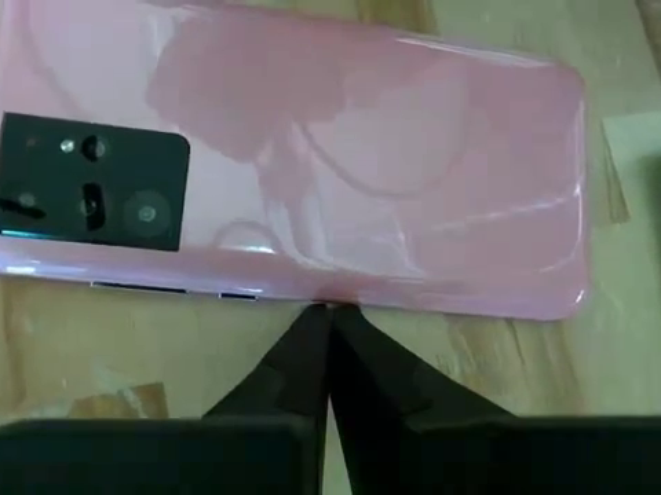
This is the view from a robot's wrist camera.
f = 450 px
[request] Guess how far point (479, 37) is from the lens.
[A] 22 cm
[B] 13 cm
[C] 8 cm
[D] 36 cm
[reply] [B]
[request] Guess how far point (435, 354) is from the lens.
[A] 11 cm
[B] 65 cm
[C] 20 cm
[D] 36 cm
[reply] [A]
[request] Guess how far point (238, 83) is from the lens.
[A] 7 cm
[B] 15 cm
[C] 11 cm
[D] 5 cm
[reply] [C]
